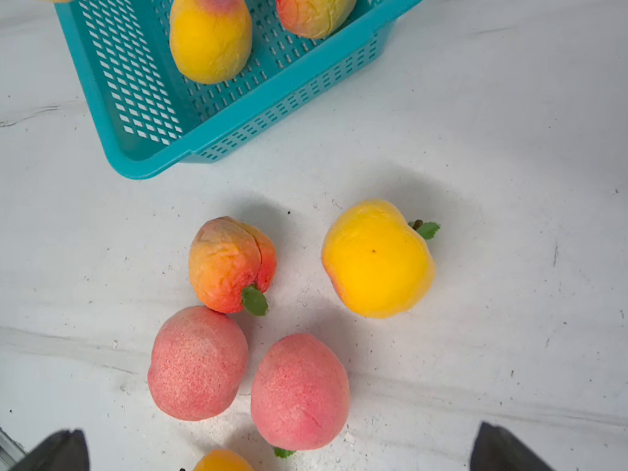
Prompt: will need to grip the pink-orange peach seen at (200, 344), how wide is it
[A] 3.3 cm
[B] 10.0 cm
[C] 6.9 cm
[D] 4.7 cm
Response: C

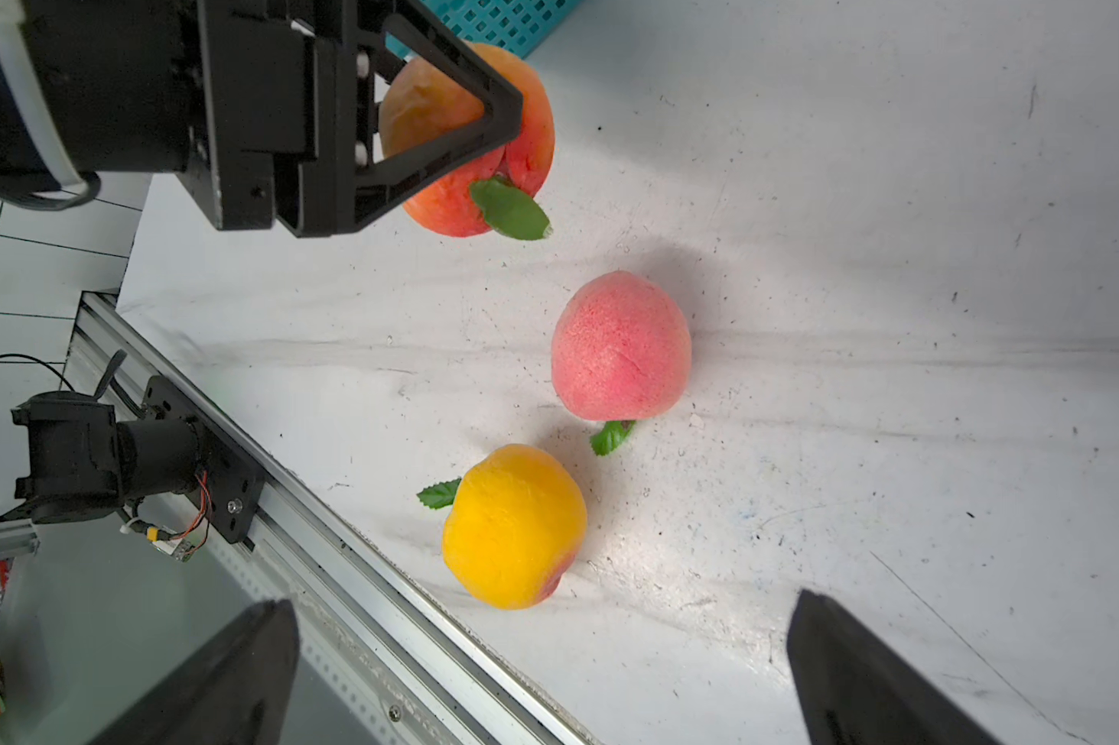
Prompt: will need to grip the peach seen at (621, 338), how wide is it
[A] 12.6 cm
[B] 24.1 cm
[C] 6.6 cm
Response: C

